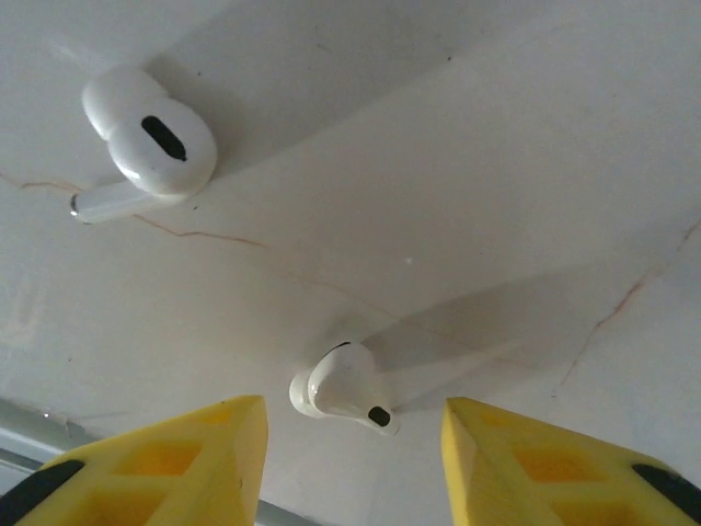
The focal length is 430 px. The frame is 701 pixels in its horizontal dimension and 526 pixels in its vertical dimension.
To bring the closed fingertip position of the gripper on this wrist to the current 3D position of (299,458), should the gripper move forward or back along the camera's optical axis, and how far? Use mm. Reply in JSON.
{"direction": "forward", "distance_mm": 33}

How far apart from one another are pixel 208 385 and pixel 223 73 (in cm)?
7.7

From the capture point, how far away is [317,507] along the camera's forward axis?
0.464 feet

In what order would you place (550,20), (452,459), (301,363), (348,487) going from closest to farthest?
1. (550,20)
2. (452,459)
3. (301,363)
4. (348,487)

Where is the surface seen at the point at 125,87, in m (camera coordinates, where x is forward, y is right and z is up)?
(0.069, -0.036, 0.028)

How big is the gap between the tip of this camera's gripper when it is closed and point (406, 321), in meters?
0.024

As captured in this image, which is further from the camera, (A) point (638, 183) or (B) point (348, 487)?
(B) point (348, 487)

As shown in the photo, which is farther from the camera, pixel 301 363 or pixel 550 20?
pixel 301 363

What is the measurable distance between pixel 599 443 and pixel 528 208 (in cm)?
4.2

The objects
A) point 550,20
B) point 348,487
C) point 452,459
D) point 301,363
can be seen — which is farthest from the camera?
point 348,487

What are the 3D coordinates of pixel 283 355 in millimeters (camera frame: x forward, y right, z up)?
(105, -16, -22)

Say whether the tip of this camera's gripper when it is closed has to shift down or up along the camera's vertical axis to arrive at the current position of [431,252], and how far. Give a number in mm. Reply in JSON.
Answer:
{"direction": "up", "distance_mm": 36}

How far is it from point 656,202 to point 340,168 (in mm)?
59

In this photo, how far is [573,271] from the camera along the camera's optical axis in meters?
0.088

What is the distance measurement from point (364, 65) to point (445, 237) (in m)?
0.035

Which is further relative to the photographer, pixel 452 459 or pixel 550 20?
pixel 452 459

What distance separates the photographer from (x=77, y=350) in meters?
0.108

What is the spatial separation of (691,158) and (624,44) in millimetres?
25

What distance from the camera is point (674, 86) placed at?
6.8 centimetres

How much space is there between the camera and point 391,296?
0.307ft

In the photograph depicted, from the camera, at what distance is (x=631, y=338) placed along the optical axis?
9.6cm

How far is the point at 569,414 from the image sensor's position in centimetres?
11.1

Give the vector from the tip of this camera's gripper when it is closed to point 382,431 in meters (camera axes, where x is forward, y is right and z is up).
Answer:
(0.021, 0.008, -0.011)

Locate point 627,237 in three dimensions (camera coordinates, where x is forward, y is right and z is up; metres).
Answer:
(0.083, 0.054, 0.005)

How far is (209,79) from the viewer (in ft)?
0.235

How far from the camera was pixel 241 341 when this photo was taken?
10.3cm

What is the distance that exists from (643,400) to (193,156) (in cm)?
11.8
